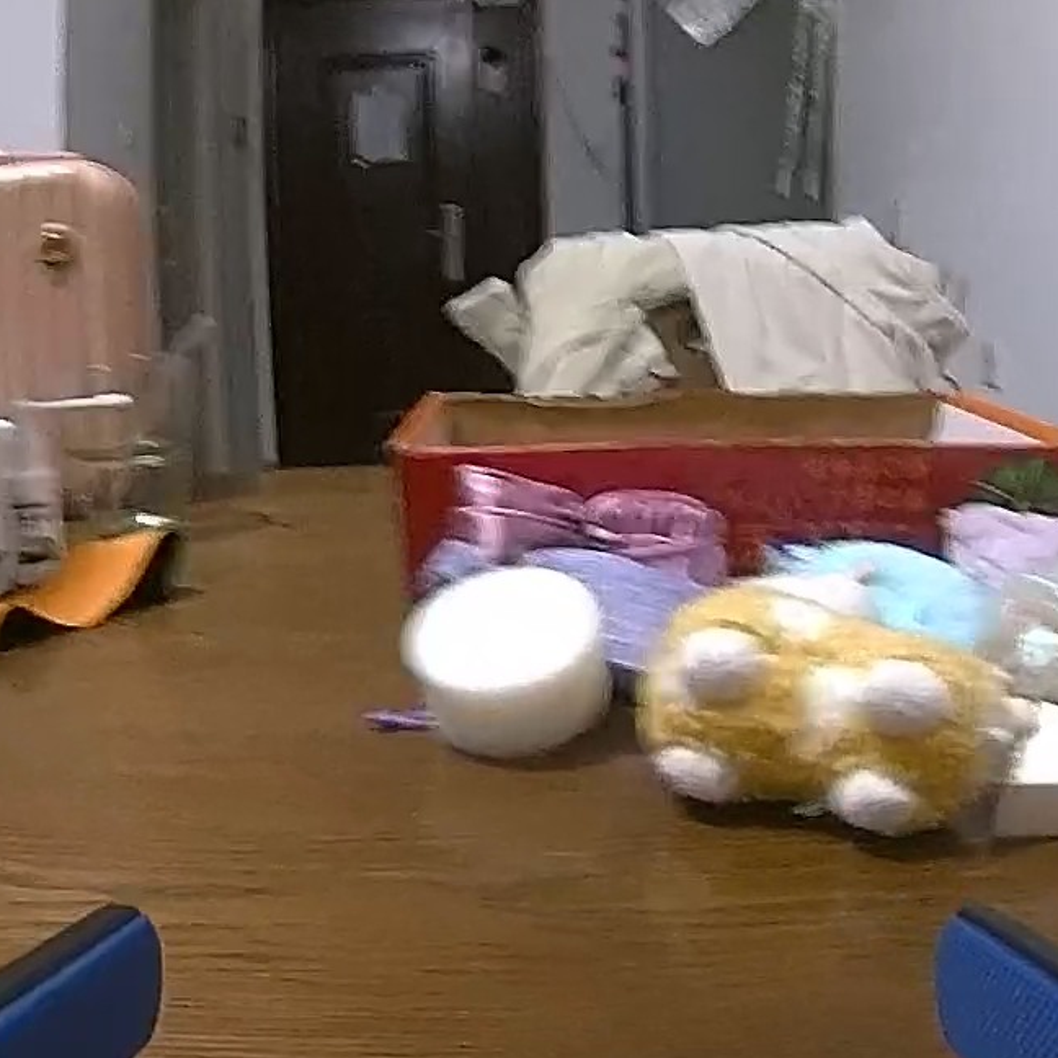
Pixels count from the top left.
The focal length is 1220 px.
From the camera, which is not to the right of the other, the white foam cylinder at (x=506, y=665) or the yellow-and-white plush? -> the white foam cylinder
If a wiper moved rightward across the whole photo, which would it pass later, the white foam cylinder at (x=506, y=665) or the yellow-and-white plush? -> the yellow-and-white plush
